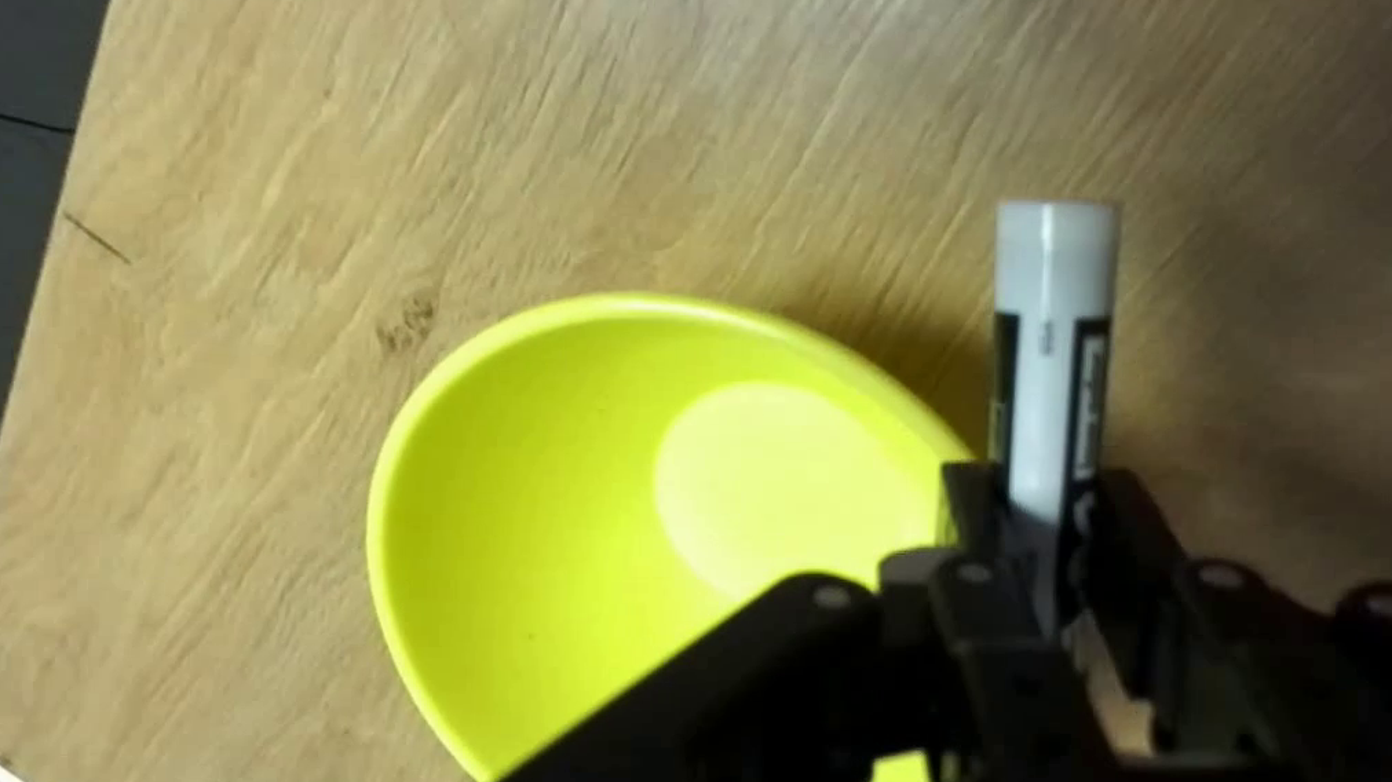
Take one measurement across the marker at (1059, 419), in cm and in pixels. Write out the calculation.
Real span ≈ 1.6 cm
Edges: (993, 416), (1102, 421)
Apparent span = √((1102 − 993)² + (421 − 416)²) = 109 px
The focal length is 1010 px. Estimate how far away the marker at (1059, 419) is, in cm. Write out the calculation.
Depth = focal length × real span / apparent span = 1010 × 1.6 / 109 = 14.8 cm
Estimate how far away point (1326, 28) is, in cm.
22.1
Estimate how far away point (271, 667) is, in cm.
40.1
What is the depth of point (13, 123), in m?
1.515
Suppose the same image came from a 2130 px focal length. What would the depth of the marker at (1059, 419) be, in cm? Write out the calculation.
Depth = focal length × real span / apparent span = 2130 × 1.6 / 109 = 31.3 cm
